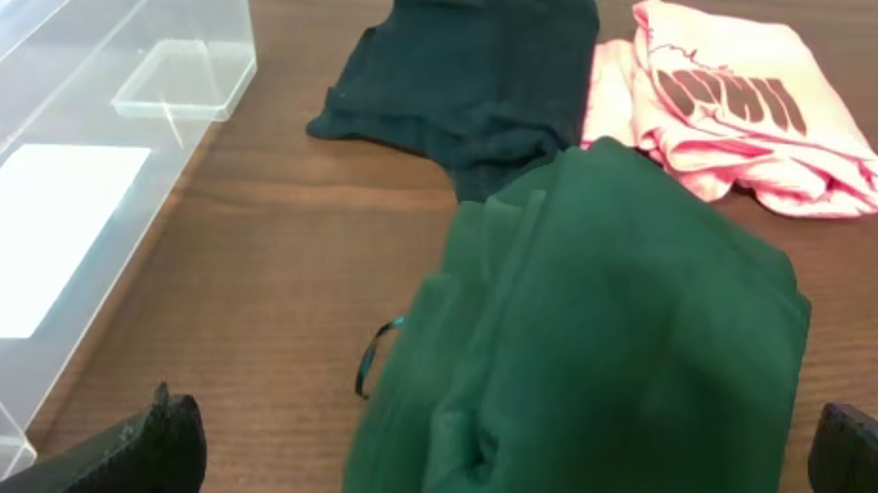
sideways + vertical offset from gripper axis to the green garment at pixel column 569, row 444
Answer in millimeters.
right 17 millimeters and down 54 millimeters
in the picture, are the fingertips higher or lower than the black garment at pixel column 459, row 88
lower
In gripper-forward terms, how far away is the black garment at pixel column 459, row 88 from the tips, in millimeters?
293 millimeters
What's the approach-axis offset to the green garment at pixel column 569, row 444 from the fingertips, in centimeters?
5.7 centimeters
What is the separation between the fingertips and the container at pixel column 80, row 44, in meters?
0.231 meters
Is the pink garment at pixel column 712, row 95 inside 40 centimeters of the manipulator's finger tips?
yes
